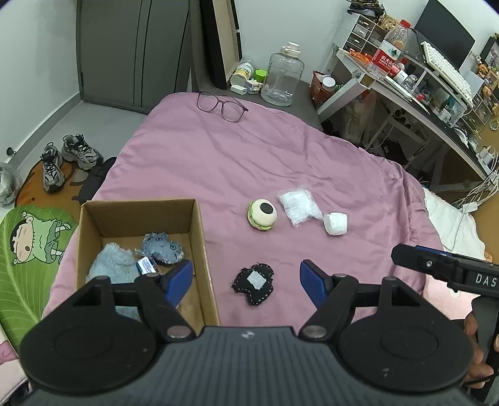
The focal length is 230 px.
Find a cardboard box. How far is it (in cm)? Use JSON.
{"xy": [123, 223], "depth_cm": 29.8}
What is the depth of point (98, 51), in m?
0.925
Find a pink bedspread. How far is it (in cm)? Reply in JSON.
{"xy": [184, 151], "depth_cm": 46.7}
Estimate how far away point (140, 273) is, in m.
0.257
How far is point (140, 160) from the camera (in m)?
0.423
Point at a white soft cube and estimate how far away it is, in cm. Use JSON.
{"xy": [335, 221], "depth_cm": 42.5}
